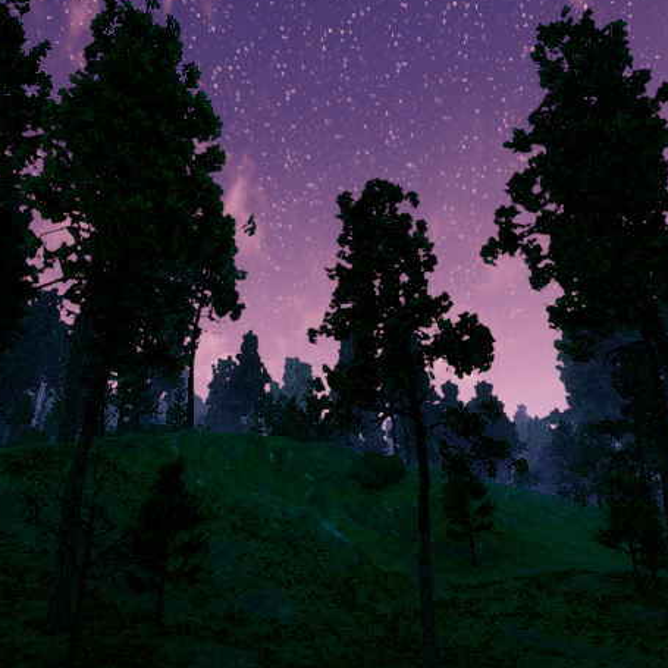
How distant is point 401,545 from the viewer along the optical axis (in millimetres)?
41852

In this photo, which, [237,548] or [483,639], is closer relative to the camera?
[483,639]

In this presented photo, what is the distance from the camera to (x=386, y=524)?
44.5 meters

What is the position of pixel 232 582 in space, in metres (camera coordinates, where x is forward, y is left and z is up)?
(25.48, 5.67, -13.48)

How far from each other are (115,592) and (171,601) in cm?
310

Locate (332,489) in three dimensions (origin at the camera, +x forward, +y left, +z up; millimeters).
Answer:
(48662, 521, -15836)

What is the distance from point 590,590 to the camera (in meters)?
27.8

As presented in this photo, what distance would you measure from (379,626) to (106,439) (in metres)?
25.4

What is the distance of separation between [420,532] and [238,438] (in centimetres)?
3368

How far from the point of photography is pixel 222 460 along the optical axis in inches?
1793

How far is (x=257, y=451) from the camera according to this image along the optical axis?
168 feet

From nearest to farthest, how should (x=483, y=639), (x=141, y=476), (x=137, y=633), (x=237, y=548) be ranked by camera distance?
(x=137, y=633), (x=483, y=639), (x=237, y=548), (x=141, y=476)

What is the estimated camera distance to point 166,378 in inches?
759

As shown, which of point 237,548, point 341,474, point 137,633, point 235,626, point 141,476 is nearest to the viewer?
point 137,633

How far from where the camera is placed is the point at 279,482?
47.3 meters

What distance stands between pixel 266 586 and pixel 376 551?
1507cm

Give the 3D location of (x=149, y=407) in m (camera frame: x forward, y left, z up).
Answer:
(74.23, 30.63, -12.06)

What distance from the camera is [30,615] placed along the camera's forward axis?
49.5ft

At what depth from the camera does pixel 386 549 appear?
39.7 metres

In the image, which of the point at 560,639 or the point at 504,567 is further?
the point at 504,567

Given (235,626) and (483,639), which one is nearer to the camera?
(235,626)

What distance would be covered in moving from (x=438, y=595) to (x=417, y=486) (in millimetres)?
18405

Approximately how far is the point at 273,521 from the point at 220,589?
11.0 meters
